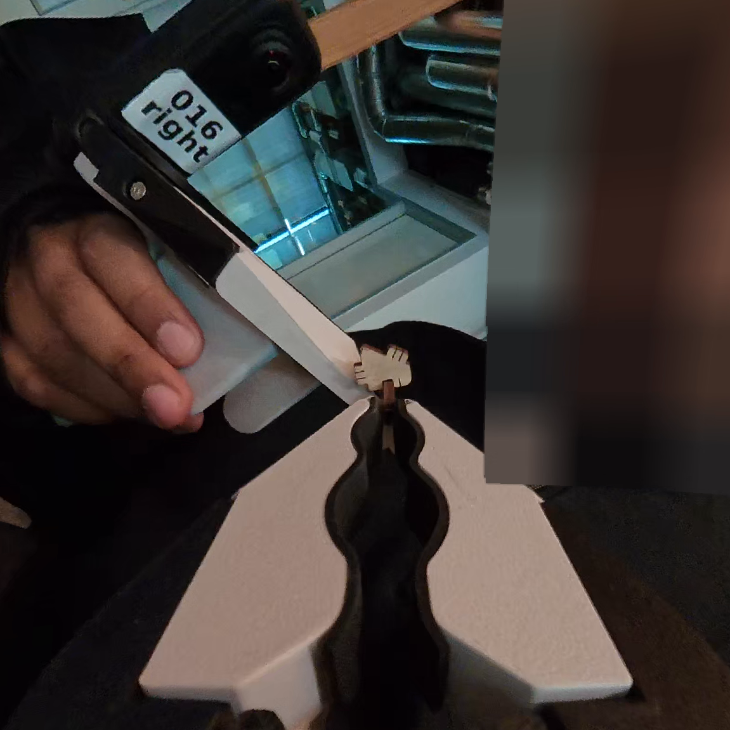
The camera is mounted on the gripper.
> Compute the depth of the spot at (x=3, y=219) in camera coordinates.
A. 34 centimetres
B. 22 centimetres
B
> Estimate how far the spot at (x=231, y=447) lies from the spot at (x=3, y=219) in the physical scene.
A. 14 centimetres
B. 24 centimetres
A
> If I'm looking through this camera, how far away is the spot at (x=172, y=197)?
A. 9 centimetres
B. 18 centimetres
B
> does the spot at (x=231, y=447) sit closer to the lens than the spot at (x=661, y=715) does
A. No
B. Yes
A
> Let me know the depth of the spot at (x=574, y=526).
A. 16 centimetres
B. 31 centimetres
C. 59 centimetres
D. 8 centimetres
D
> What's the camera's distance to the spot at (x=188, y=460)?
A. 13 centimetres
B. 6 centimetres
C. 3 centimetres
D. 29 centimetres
D
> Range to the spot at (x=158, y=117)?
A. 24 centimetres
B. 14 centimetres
A
